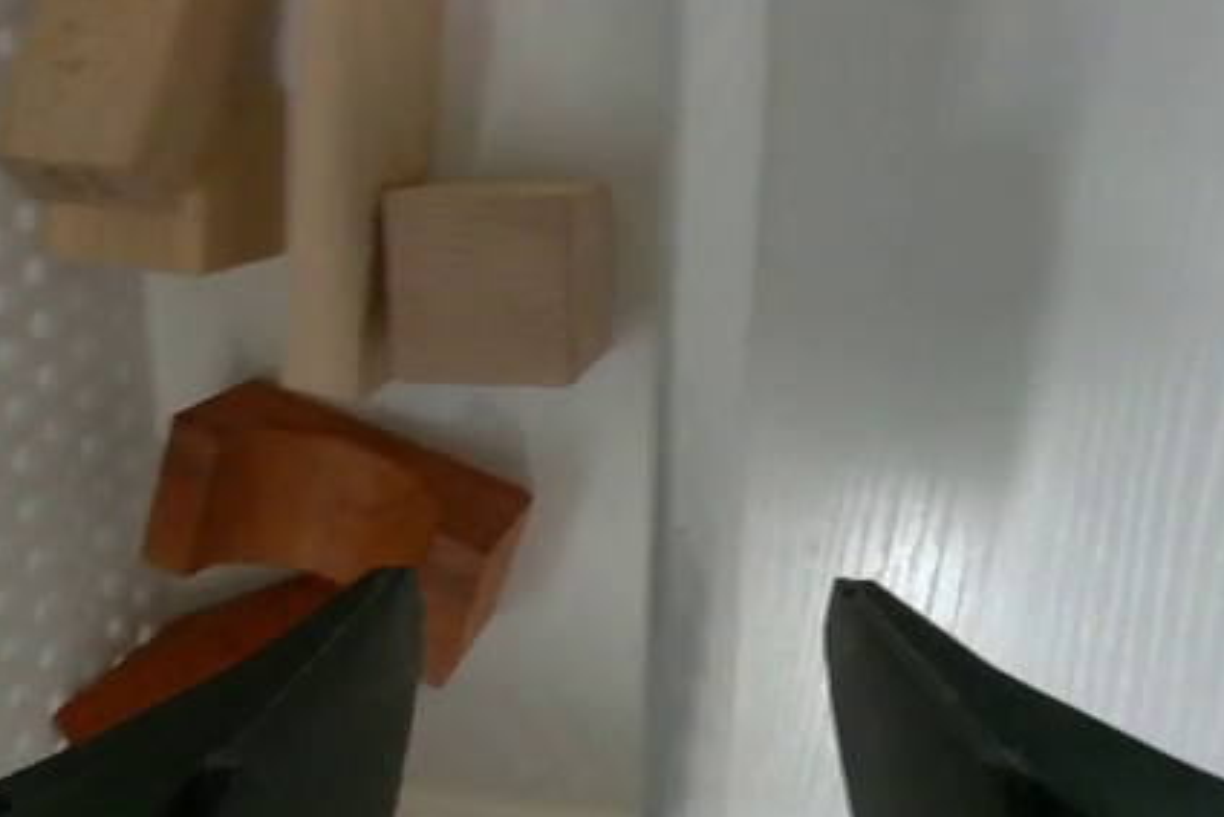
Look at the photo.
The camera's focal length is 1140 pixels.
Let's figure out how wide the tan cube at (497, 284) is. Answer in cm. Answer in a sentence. From the image, the width of the tan cube at (497, 284) is estimated at 3.8 cm.
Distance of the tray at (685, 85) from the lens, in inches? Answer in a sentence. The range from the camera to the tray at (685, 85) is 7.4 in.
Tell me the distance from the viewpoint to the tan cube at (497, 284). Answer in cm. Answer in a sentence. The distance between the lens and the tan cube at (497, 284) is 16.9 cm.
